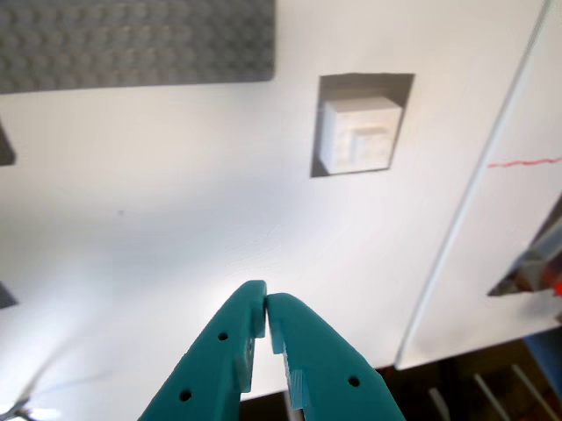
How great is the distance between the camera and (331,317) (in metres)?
0.288

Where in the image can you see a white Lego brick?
(357, 133)

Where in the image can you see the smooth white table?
(194, 211)
